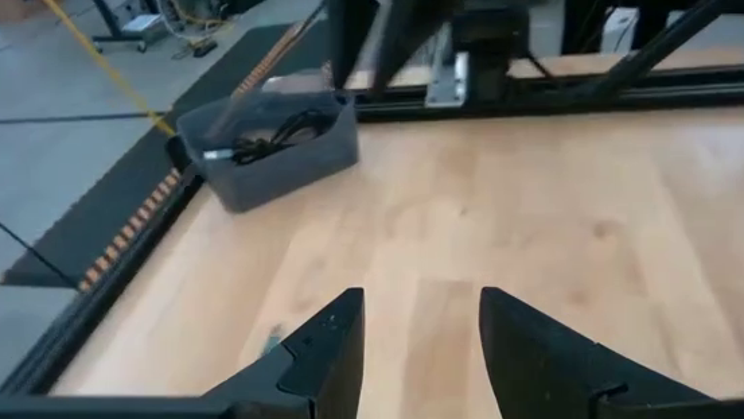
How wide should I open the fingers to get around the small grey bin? For the small grey bin, the width is 18.6cm.
